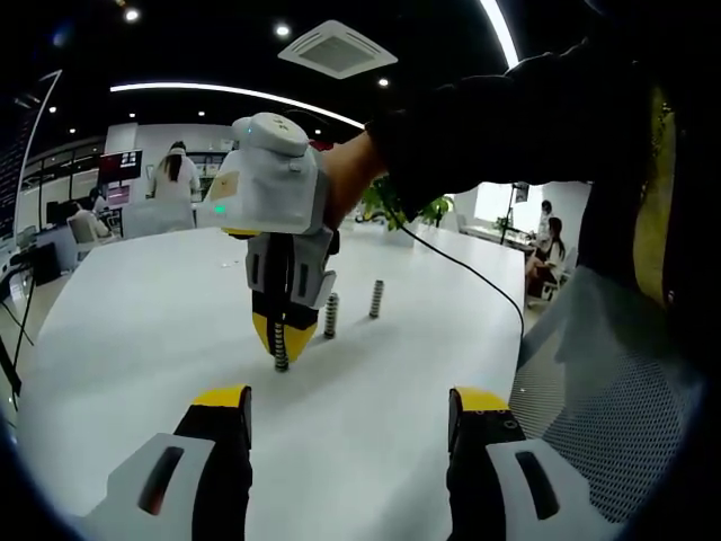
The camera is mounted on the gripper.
farther of the spot at pixel x=504, y=363 and the spot at pixel x=368, y=391 = spot at pixel x=504, y=363
Euclidean the spot at pixel x=504, y=363–the spot at pixel x=297, y=218 (cm) = 31.2
the spot at pixel x=415, y=446 depth (cm) = 15.7
distant one of the spot at pixel x=385, y=282, the spot at pixel x=172, y=139 = spot at pixel x=172, y=139
the spot at pixel x=287, y=259 camera distance (cm) = 20.4
camera range to the spot at pixel x=297, y=218 (cm) = 14.3
the spot at pixel x=368, y=391 → the spot at pixel x=172, y=139 length (cm) = 580.1
Euclidean distance the spot at pixel x=287, y=259 to the spot at pixel x=415, y=446 (cm) = 19.5
